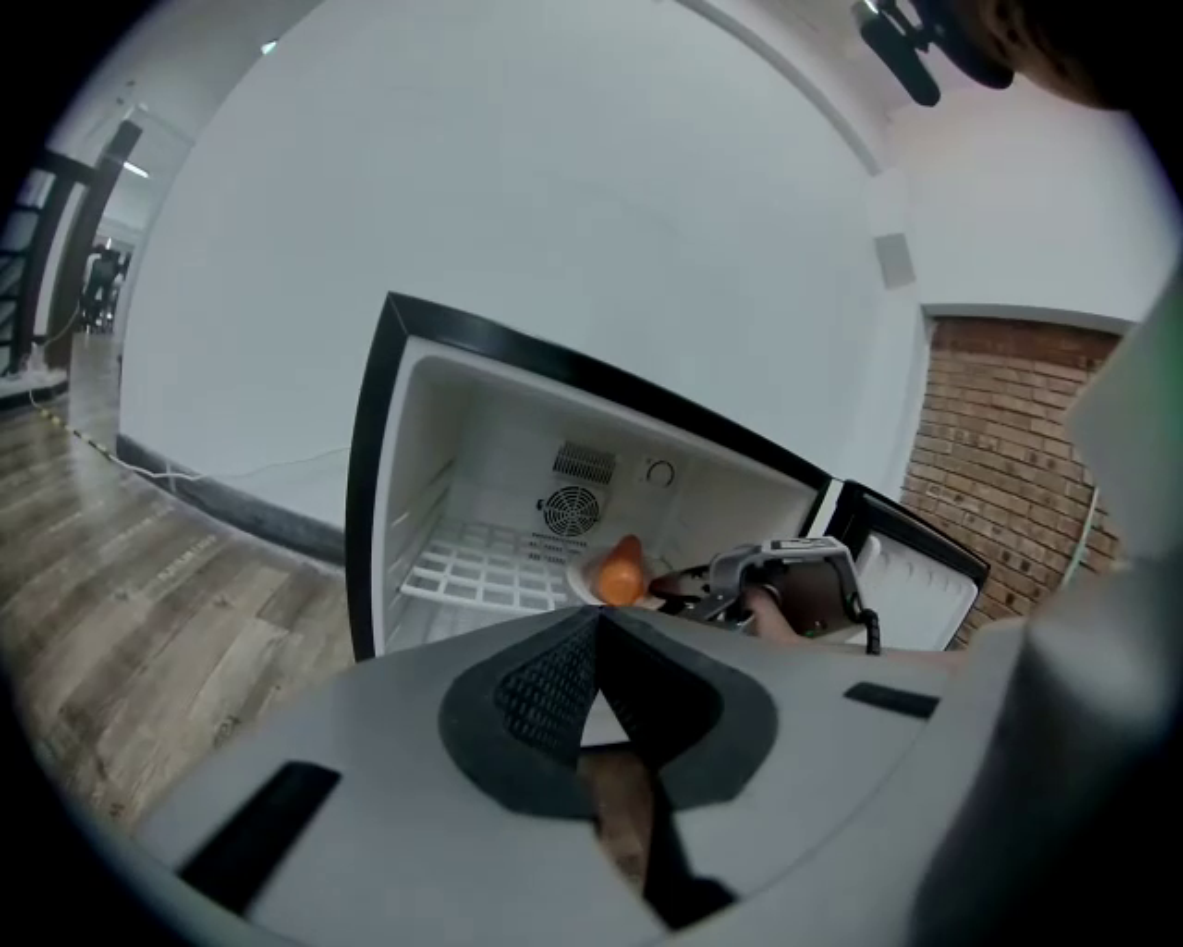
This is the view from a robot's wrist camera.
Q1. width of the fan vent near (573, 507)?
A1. About 3 in across.

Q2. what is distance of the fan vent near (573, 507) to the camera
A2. 16 in, roughly.

